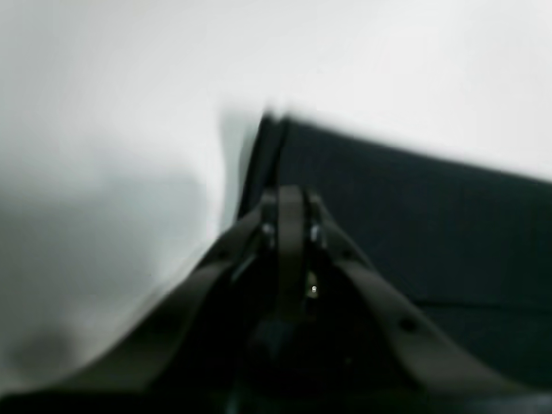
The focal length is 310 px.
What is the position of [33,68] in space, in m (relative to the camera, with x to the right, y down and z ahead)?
(-0.129, -0.074, 0.169)

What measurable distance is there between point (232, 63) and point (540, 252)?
0.210 meters

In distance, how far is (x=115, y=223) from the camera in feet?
0.542

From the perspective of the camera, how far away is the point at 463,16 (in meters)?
0.193

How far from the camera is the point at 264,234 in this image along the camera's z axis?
3.76 inches

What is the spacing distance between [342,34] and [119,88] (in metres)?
0.130

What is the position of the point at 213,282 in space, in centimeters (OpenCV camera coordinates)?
(-1.5, 1.8, 7.6)

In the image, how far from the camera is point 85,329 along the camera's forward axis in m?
0.157

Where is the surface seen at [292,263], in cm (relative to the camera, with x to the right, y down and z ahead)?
(0.6, 1.8, 10.0)

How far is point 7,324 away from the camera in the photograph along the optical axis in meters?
0.156

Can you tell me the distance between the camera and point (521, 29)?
0.638 feet

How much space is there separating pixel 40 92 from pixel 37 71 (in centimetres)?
1.1

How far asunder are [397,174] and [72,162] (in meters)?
0.173

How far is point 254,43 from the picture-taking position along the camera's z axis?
0.592 ft

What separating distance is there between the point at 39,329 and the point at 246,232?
0.135m

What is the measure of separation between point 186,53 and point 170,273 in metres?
0.121

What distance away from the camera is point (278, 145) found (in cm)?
17.1

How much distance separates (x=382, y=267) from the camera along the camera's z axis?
165mm
